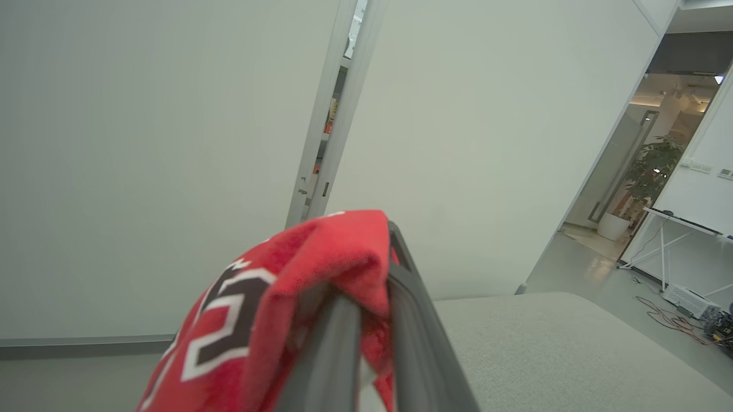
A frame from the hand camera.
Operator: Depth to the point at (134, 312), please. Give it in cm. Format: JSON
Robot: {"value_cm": 57.7}
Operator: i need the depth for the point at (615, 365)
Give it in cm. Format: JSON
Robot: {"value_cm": 54.1}
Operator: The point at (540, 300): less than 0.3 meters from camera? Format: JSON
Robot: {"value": false}
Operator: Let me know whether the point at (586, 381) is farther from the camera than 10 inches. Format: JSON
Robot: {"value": true}
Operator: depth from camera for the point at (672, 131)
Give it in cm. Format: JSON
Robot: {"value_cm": 325.0}
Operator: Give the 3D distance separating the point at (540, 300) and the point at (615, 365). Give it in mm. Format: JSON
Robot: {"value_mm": 204}
